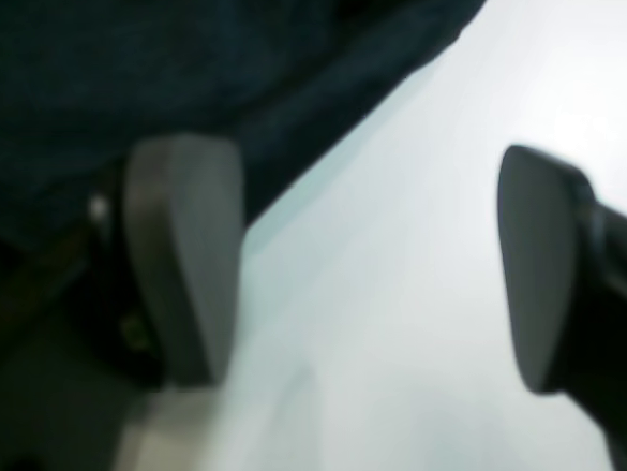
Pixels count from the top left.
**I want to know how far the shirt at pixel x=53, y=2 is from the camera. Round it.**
roughly 17 cm

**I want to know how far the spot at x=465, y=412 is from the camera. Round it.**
roughly 19 cm

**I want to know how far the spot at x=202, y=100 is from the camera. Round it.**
roughly 16 cm

